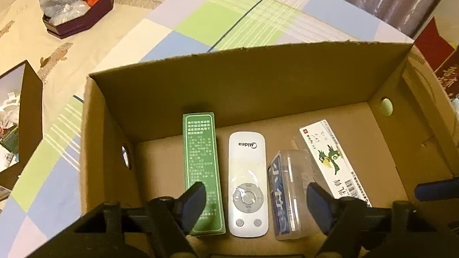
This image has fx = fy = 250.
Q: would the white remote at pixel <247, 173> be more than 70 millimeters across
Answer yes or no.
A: no
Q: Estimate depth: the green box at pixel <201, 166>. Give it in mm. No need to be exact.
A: 215
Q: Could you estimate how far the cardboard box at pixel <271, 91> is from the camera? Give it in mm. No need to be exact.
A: 256
